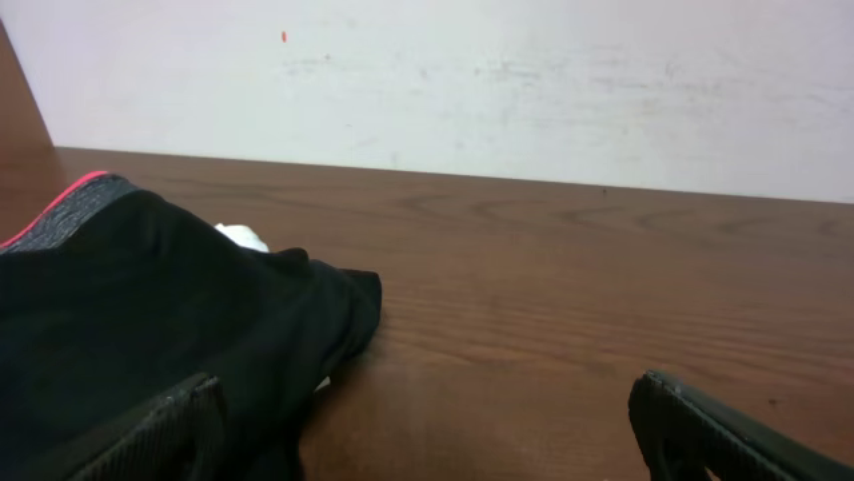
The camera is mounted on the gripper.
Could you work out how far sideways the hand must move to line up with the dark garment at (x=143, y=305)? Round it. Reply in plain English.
Roughly 6 in to the left for the dark garment at (x=143, y=305).
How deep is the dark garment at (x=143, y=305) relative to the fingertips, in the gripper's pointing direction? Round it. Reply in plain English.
4 in ahead.
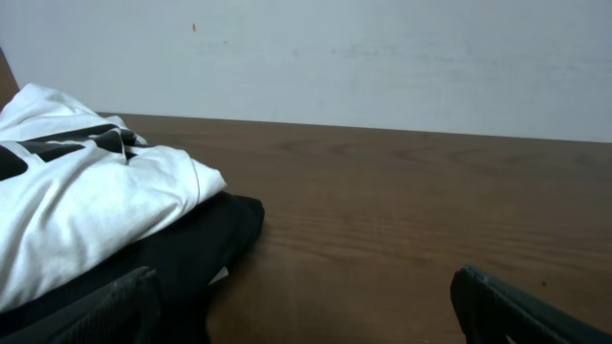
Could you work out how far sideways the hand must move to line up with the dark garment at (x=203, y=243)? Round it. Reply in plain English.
Roughly 3 in to the left for the dark garment.
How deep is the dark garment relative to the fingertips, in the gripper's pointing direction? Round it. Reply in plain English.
4 in ahead.
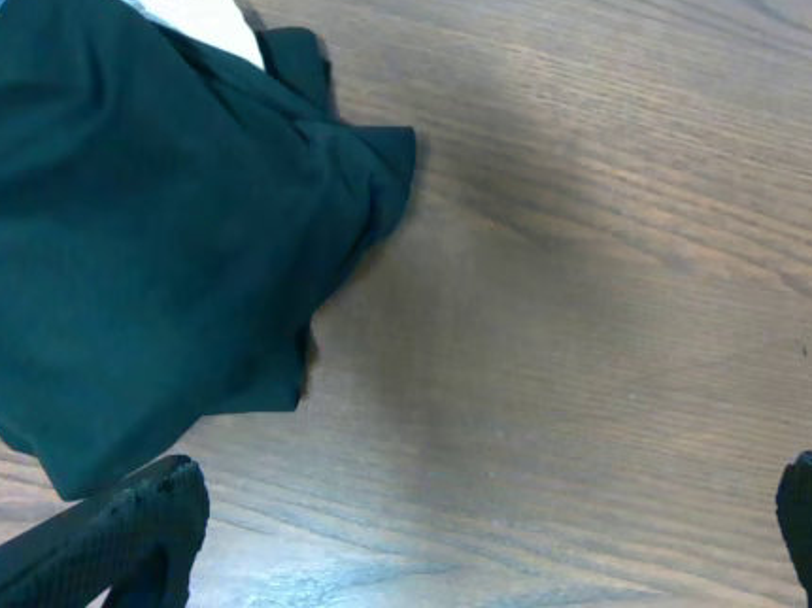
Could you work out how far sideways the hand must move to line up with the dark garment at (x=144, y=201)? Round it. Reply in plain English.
Roughly 6 in to the left for the dark garment.
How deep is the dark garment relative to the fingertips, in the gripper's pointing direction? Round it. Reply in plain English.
6 in ahead.
